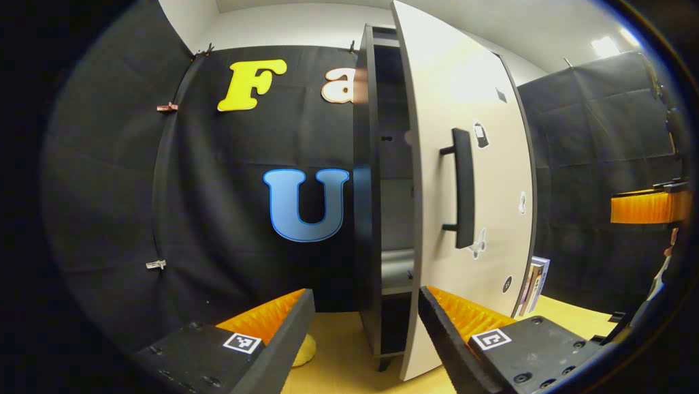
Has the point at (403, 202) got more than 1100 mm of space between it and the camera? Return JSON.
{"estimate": false}
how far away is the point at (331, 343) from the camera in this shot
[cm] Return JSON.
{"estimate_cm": 56.4}
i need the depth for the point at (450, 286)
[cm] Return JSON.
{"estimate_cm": 22.9}
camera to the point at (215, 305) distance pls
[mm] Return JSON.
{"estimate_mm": 745}
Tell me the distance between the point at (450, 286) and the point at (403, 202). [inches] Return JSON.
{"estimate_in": 17.8}
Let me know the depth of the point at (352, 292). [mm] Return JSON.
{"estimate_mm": 836}
